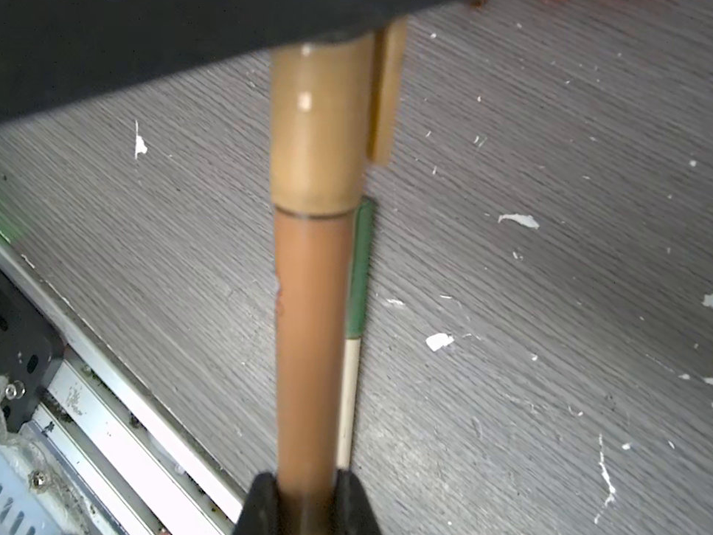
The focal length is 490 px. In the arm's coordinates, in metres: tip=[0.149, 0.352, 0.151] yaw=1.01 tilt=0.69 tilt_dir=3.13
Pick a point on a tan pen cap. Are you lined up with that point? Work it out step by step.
Tan pen cap: at (315, 111)
Spot straight below the gripper: (304, 496)
Error right in the image ≈ 0.018 m
Error up in the image ≈ 0.058 m
Image right, in the arm's axes = (cos(yaw), sin(yaw)) = (cos(1.01), sin(1.01)) = (0.532, 0.847)
Image up, in the arm's axes = (-sin(yaw), cos(yaw)) = (-0.847, 0.532)
Move = error right · image right + error up · image up = 0.018 · (0.532, 0.847) + 0.058 · (-0.847, 0.532) = (-0.040, 0.046) m
Target = tip + move = (0.149, 0.352) + (-0.040, 0.046) = (0.109, 0.398) m
Length of the move = √((-0.040)² + 0.046²) = 0.061 m
Lined up (within 0.02 m)? 0.061 ≥ 0.02, so no
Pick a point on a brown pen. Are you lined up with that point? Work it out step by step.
Brown pen: at (305, 340)
Spot straight below the gripper: (304, 496)
Error right in the image ≈ 0.008 m
Error up in the image ≈ 0.030 m
Image right, in the arm's axes = (cos(yaw), sin(yaw)) = (cos(1.01), sin(1.01)) = (0.532, 0.847)
Image up, in the arm's axes = (-sin(yaw), cos(yaw)) = (-0.847, 0.532)
Move = error right · image right + error up · image up = 0.008 · (0.532, 0.847) + 0.030 · (-0.847, 0.532) = (-0.021, 0.023) m
Target = tip + move = (0.149, 0.352) + (-0.021, 0.023) = (0.128, 0.375) m
Length of the move = √((-0.021)² + 0.023²) = 0.031 m
Lined up (within 0.02 m)? 0.031 ≥ 0.02, so no
